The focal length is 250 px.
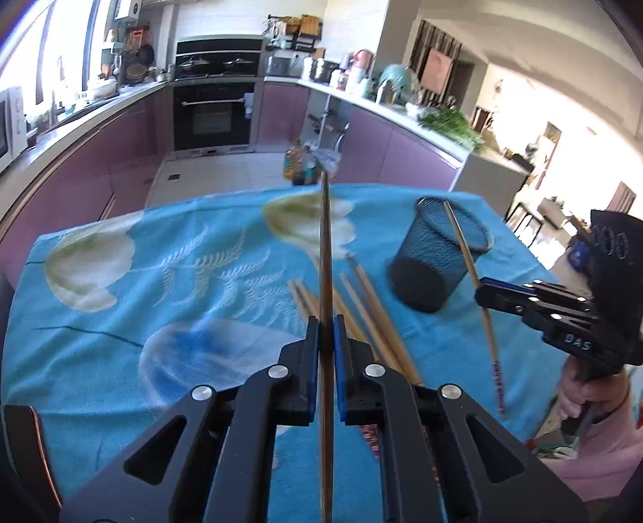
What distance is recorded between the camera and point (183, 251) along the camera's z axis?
0.239 meters

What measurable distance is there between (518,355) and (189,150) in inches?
101.30

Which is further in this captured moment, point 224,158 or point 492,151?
point 224,158

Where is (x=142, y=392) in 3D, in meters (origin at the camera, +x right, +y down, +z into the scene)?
(-0.142, 0.104, 0.133)

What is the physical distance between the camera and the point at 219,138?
2003 millimetres

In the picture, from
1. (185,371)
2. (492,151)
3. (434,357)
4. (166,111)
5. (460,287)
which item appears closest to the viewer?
(185,371)

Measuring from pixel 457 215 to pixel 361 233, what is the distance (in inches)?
5.27

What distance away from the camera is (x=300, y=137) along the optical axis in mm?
2058

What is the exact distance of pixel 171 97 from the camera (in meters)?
1.490

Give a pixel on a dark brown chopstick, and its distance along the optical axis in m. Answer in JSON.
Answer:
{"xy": [326, 250], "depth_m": 0.157}

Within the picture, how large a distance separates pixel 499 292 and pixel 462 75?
15.384 feet

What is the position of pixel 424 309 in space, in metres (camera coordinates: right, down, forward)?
(0.112, 0.055, 0.255)

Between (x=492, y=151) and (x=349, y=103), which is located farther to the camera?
(x=349, y=103)

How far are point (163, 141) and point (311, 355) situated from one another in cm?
244.9

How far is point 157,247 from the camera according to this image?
9.21 inches

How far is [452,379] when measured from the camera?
0.199m

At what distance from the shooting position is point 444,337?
235mm

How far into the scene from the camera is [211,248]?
0.251 meters
